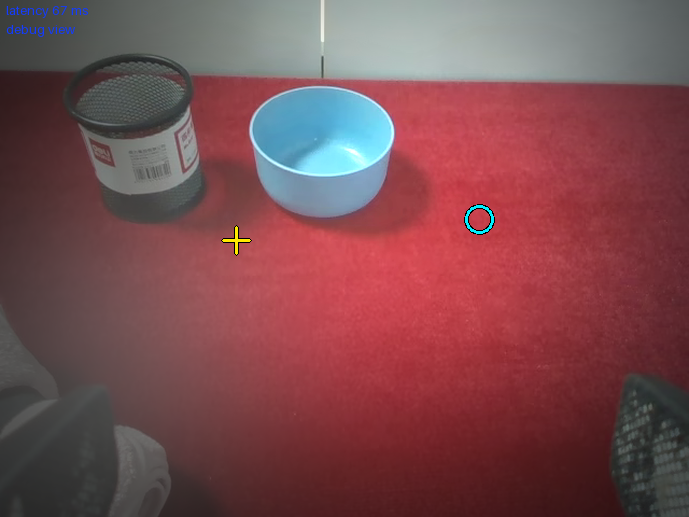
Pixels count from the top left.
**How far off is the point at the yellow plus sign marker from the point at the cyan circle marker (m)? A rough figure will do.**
~0.20 m.

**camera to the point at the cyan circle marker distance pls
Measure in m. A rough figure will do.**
~0.54 m.

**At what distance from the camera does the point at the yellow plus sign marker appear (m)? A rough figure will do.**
~0.51 m.

